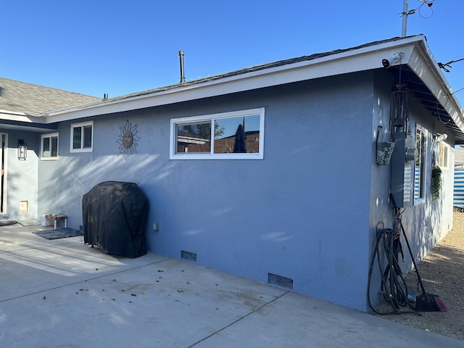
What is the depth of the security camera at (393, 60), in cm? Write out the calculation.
Edge pixels: (382, 64), (403, 54)
Real size ≈ 24.1 cm
Size in the image = sqrt((403 - 382)^2 + (64 - 54)^2) = 23 px
Focal length ≈ 320 px
Depth = focal length * real size / size in the image = 320 * 24.1 / 23 = 335.3 cm
